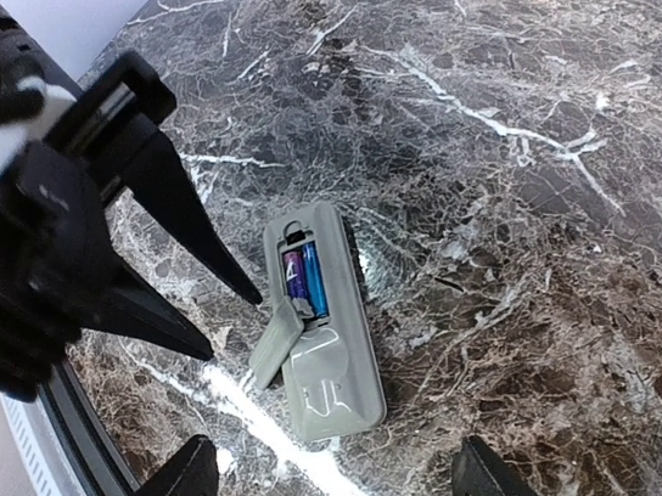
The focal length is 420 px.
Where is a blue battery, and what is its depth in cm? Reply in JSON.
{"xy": [318, 300], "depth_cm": 21.6}
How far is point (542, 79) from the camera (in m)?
0.236
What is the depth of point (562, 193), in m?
0.204
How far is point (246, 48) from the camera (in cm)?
37.8
